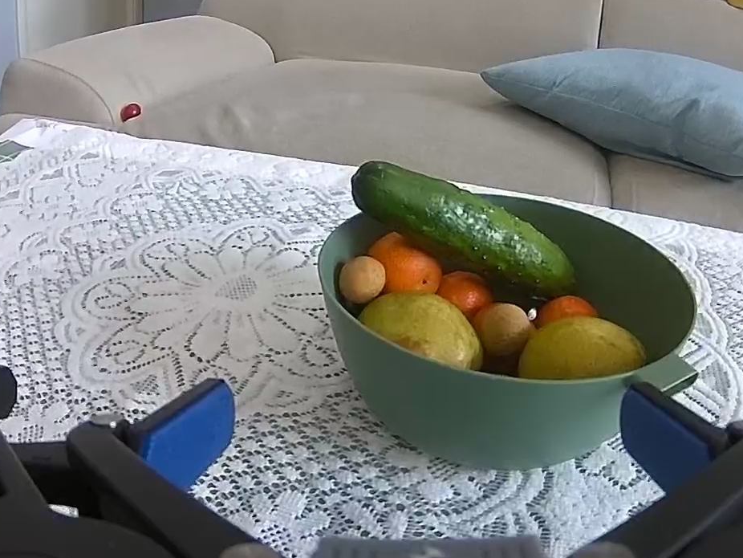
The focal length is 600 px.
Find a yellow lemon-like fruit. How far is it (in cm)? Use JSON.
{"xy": [579, 349], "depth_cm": 28.8}
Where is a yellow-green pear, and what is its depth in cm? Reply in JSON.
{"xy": [423, 331], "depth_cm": 29.4}
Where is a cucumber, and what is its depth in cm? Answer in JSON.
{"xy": [463, 225], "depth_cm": 32.9}
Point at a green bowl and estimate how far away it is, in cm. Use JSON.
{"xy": [503, 417], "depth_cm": 23.7}
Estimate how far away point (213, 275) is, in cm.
43.1
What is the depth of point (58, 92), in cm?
85.0
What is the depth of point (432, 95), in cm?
93.8
